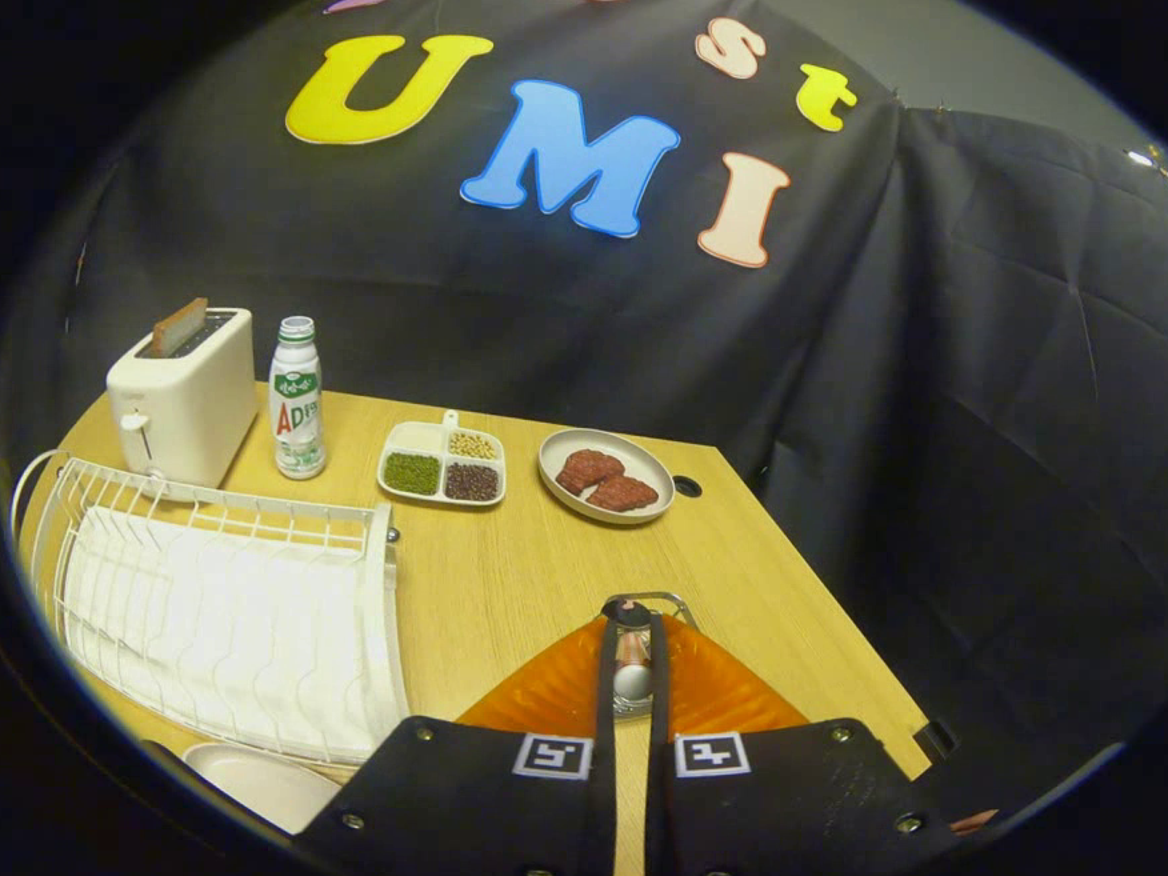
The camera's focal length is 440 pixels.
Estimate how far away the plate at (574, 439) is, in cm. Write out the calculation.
Real size ≈ 19.6 cm
Edges: (541, 445), (665, 507)
Apparent size = sqrt((665 - 541)^2 + (507 - 445)^2) = 139 px
Distance = focal length * real size / apparent size = 440 * 19.6 / 139 = 62.0 cm
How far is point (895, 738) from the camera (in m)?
0.320
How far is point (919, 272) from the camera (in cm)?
76.7
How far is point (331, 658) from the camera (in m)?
0.234
